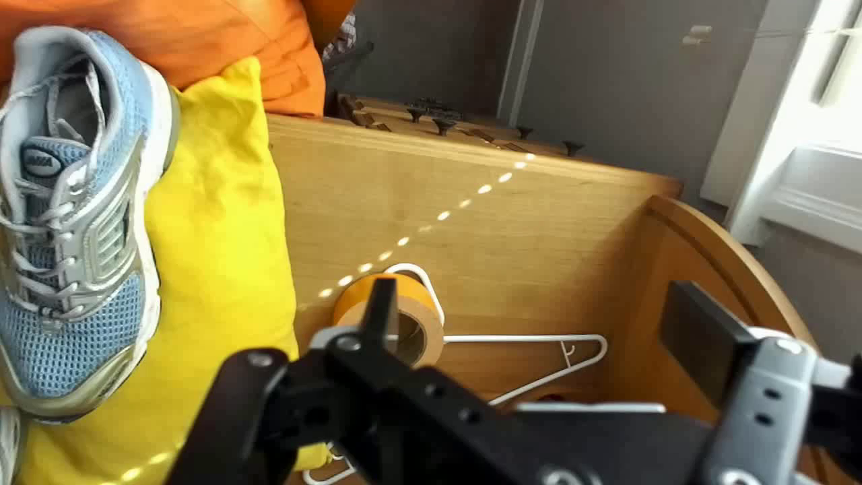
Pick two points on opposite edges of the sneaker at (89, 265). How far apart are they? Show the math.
Real size ≈ 25.7 cm
Edges: (89, 30), (89, 411)
Size in the image = 411 - 30 = 381 px
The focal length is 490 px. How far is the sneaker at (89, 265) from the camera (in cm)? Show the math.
Depth = focal length * real size / size in the image = 490 * 25.7 / 381 = 33.1 cm
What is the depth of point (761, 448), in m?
0.075
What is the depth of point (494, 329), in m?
0.613
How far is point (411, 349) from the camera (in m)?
0.559
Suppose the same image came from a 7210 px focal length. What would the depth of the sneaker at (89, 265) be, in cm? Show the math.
Depth = focal length * real size / size in the image = 7210 * 25.7 / 381 = 486.3 cm
